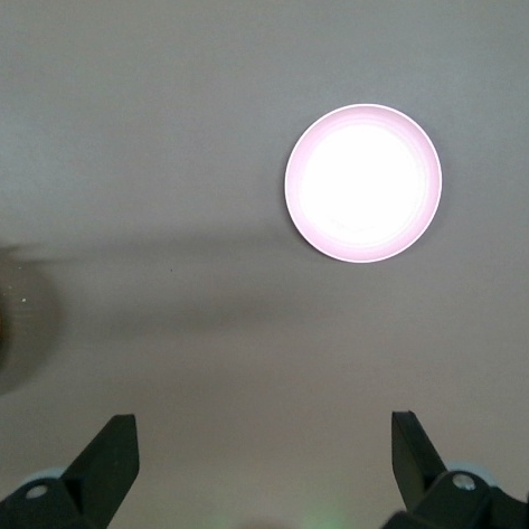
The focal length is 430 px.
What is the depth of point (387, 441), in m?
0.639
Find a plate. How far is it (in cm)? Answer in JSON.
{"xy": [364, 176], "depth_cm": 55.2}
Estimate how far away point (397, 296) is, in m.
0.592
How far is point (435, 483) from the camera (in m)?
0.107
